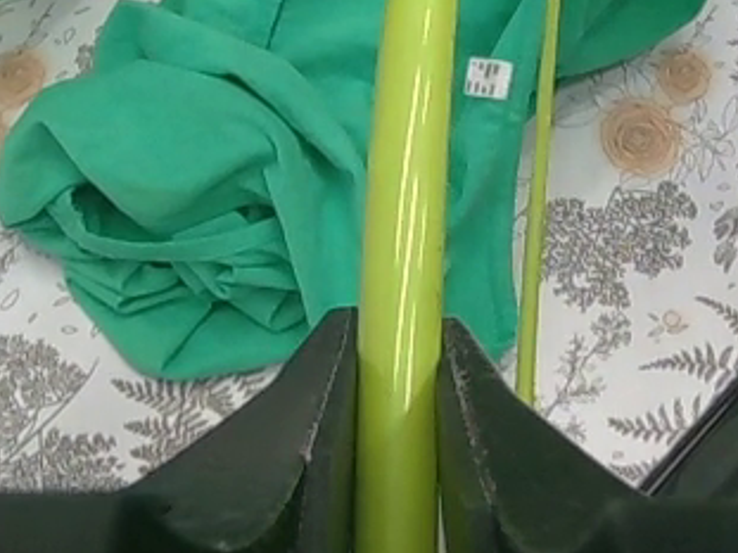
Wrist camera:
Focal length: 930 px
Is the camera more than 40 in away from pixel (51,70)? (yes/no) No.
Which one is more distant from the lens: pixel (224,437) or pixel (186,414)? Pixel (186,414).
What's the range from the camera to pixel (238,428)? In inches, please. 3.8 in.
I need to know which is nearer the camera, pixel (10,112) or pixel (245,285). Pixel (245,285).
Find the depth of pixel (634,404). In inches, please. 16.5 in.
